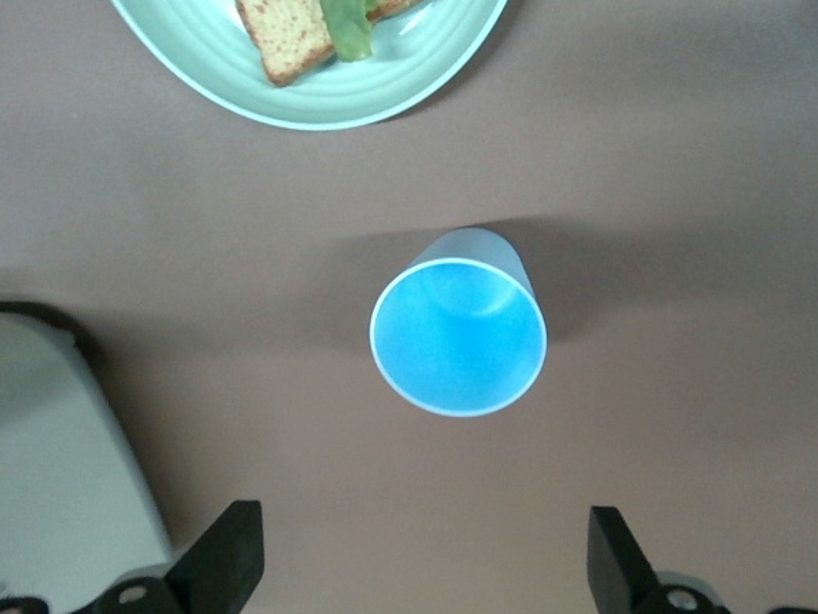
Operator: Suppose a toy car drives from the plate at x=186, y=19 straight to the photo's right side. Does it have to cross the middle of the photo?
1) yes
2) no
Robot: 1) yes
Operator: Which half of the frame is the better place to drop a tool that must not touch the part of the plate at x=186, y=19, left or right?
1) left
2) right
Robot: 2) right
